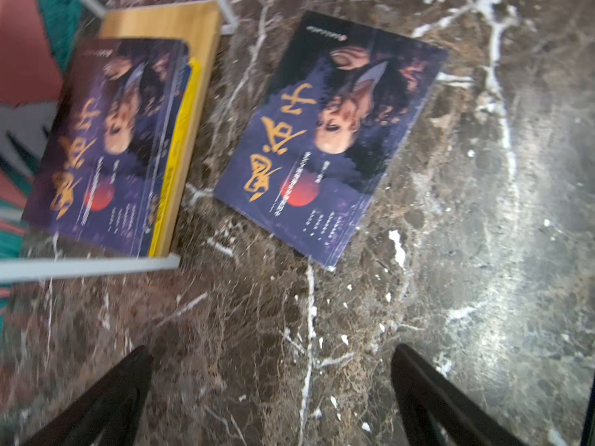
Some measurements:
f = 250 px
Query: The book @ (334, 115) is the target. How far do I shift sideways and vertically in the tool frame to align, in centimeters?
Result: You'd move 6.4 centimeters to the right and 6.0 centimeters up.
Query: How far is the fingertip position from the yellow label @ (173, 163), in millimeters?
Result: About 232 millimeters from the yellow label @ (173, 163).
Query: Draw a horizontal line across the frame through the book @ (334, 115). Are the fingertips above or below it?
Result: In the frame, the fingertips are below the book @ (334, 115).
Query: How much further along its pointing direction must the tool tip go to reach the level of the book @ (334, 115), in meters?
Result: About 0.202 meters.
